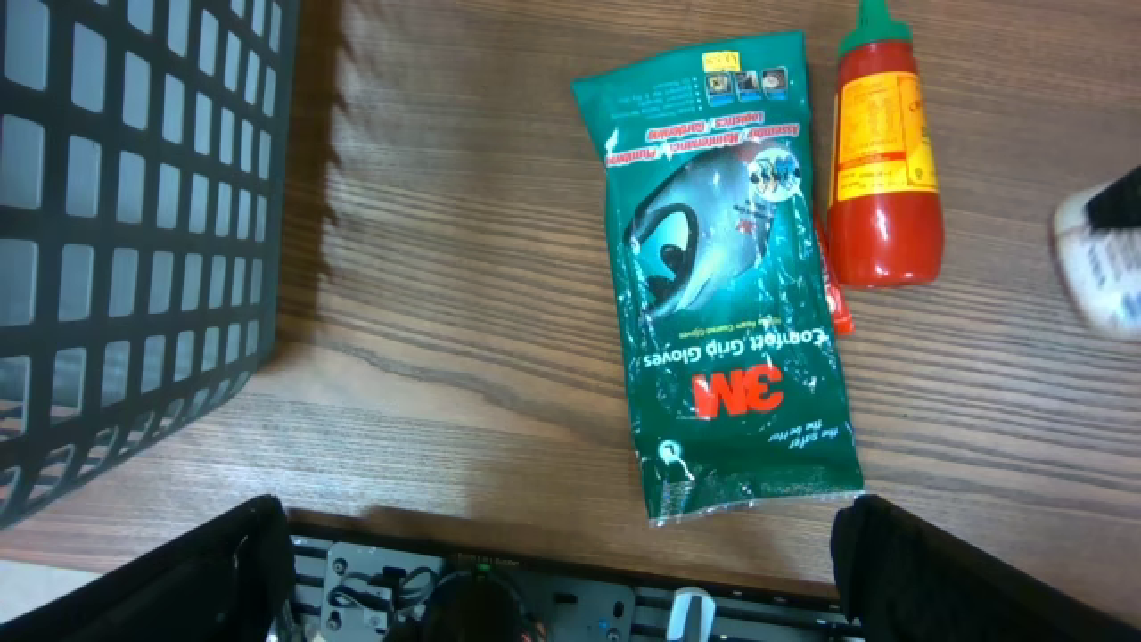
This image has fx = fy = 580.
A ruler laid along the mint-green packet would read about 28 cm.
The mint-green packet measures 13 cm across.
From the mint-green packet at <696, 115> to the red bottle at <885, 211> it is 12 cm.
